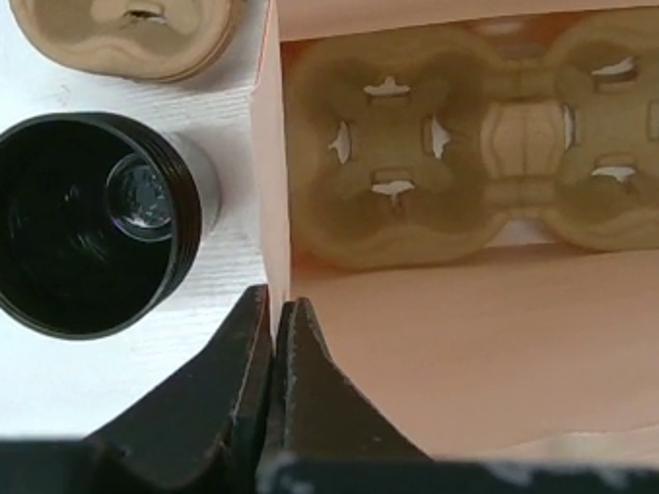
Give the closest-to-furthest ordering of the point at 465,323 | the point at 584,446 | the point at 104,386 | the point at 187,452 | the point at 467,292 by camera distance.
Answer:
1. the point at 187,452
2. the point at 584,446
3. the point at 465,323
4. the point at 467,292
5. the point at 104,386

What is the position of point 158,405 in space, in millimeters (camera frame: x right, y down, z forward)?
(-20, 18, 89)

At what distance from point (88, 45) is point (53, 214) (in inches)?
3.12

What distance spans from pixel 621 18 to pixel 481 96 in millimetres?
68

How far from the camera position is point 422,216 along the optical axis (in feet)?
1.179

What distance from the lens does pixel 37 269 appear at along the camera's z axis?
1.087 feet

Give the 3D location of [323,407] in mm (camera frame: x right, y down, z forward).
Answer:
(-1, 18, 89)

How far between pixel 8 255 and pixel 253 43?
0.163 m

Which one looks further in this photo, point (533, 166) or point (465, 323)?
point (533, 166)

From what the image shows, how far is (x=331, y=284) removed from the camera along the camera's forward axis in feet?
1.185

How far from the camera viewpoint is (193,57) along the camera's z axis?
1.112ft

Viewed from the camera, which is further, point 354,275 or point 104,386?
point 104,386

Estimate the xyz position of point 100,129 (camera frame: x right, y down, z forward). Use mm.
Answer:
(-94, -48, 308)

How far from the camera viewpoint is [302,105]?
0.346 m

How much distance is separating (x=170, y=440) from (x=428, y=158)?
295 mm

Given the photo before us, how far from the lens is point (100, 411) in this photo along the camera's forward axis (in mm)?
441

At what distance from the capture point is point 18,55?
407mm

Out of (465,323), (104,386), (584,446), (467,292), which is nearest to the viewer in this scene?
(584,446)

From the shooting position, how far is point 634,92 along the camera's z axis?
0.350 metres

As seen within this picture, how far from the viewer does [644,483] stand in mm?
33

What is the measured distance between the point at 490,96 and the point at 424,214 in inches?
2.43

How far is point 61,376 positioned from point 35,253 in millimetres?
130

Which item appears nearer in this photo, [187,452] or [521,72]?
[187,452]
